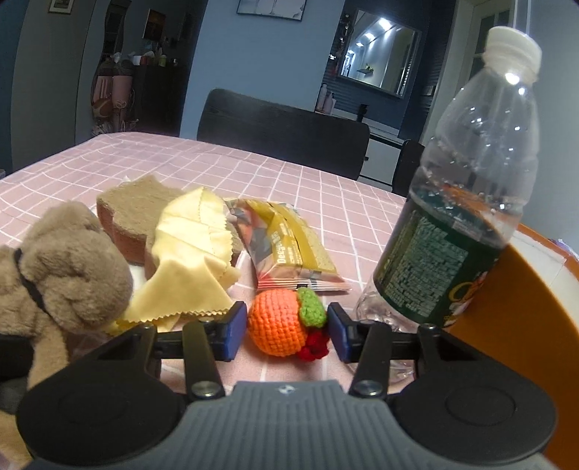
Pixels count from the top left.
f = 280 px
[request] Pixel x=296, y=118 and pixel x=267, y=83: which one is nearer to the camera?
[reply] Pixel x=296, y=118 is the nearer one.
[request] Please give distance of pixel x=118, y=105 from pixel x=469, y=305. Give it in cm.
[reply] Estimated: 300.5 cm.
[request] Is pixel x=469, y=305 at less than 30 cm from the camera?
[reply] Yep
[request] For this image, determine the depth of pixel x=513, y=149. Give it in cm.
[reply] It's about 8.9 cm away.
